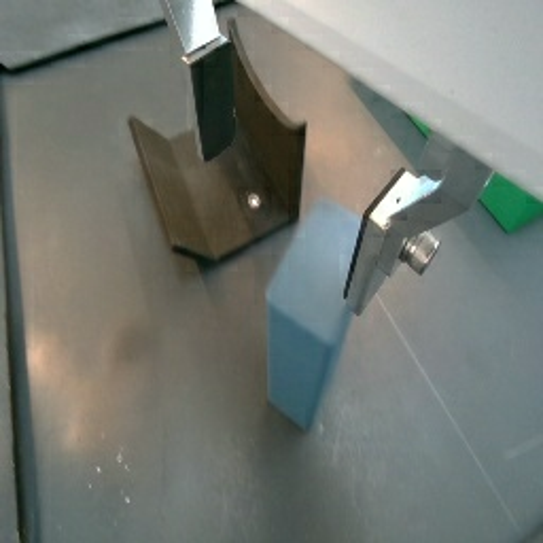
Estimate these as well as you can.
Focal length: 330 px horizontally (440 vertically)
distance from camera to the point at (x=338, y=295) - 134 millimeters
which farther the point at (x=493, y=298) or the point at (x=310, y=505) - the point at (x=493, y=298)
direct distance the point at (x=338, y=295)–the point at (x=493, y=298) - 181 millimeters
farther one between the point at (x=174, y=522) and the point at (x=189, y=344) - the point at (x=189, y=344)
